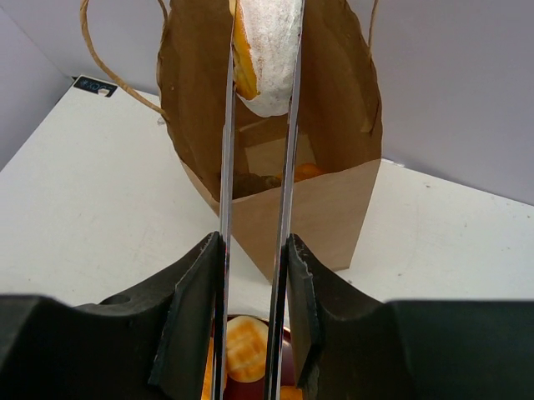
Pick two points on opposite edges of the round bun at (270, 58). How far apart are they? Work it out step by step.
Actual size ≈ 2.7 cm
Opposite edges: (234, 58), (295, 58)
Size in pixels = 295 - 234 = 61 px
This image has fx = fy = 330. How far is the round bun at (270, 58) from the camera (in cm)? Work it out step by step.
Depth = focal length · actual size / size in pixels = 330 · 2.7 / 61 = 14.6 cm
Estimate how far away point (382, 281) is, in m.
0.481
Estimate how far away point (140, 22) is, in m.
0.526
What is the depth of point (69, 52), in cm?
68.5
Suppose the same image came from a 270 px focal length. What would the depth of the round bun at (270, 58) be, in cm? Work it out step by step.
Depth = focal length · actual size / size in pixels = 270 · 2.7 / 61 = 12.0 cm
